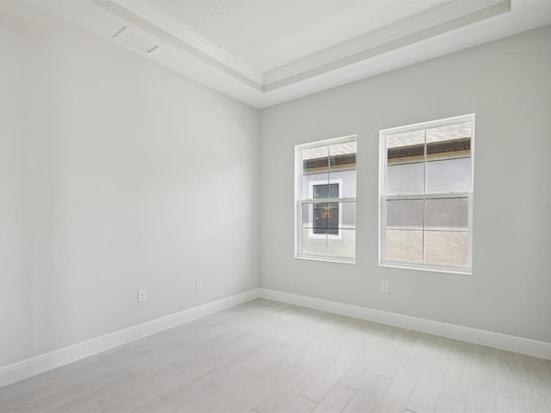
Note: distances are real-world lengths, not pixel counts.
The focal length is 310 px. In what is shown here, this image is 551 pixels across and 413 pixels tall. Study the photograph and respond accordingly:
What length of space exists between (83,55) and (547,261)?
4304mm

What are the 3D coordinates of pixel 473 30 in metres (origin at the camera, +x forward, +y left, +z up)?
(2.66, -1.70, 1.51)

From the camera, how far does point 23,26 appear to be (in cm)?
226

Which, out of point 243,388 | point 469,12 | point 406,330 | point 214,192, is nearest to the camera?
point 243,388

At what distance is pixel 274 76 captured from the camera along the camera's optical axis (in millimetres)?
3811

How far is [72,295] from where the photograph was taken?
8.22 feet

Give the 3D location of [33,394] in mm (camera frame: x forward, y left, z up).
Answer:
(2047, 1651, -1280)

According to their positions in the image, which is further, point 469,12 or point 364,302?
point 364,302

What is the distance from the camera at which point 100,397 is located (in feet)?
6.61

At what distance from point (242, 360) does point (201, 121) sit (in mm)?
2648

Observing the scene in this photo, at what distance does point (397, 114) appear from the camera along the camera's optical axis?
3.37 m

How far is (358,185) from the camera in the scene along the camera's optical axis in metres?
3.63

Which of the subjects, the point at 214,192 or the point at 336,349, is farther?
the point at 214,192

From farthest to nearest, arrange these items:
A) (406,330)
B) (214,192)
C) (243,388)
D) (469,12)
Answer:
(214,192) → (406,330) → (469,12) → (243,388)

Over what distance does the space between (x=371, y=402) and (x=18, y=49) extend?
11.6 ft

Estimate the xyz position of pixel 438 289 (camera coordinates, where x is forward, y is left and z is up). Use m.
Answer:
(3.09, -1.63, -0.83)

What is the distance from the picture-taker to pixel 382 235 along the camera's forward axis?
11.6 ft

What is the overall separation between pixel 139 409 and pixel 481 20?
12.6ft

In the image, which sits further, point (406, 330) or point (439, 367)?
point (406, 330)

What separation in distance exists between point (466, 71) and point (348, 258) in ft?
7.57

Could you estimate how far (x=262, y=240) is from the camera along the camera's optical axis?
14.8 feet

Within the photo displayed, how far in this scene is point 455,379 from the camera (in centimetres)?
227

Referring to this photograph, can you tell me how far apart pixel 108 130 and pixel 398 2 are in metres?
2.77
